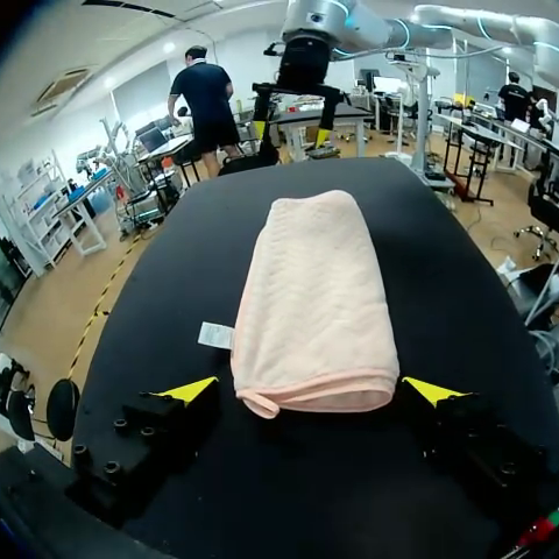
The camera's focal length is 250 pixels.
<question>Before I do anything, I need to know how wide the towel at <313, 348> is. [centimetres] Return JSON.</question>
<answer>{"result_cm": 16.4}</answer>
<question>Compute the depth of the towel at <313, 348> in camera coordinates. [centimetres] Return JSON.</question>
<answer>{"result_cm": 22.1}</answer>
